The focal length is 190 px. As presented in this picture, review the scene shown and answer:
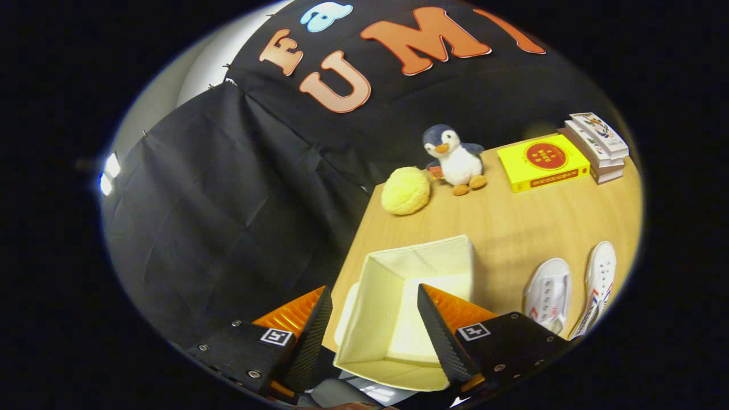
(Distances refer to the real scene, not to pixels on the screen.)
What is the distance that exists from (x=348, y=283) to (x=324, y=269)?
1.328ft

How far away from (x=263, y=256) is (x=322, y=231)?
353 millimetres

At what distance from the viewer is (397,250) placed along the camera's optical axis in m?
0.314

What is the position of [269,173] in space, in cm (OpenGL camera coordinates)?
(-50.2, 22.0, -81.7)

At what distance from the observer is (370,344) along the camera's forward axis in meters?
0.269

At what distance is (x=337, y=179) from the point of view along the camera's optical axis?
1007 mm

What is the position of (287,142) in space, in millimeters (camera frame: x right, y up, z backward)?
(-443, 426, -860)

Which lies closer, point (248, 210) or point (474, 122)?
point (474, 122)

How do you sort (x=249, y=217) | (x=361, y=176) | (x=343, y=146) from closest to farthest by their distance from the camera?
(x=249, y=217) < (x=343, y=146) < (x=361, y=176)

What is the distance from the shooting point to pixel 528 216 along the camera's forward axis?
0.315 m

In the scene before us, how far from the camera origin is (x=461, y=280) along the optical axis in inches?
13.15

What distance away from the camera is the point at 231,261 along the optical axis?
2.117 ft

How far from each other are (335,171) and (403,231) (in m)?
0.608

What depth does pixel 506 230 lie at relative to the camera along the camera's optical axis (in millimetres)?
343

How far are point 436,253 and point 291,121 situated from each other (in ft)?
3.337

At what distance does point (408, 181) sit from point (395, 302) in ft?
1.228

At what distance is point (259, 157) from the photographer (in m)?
0.783

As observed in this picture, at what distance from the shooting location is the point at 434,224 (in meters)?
0.504

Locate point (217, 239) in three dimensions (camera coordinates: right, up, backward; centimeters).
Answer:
(-68.4, -13.8, -61.9)

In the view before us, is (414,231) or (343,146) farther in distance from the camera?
(343,146)

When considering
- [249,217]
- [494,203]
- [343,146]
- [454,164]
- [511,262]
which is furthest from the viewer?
[343,146]

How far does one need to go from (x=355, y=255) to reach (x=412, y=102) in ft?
2.268
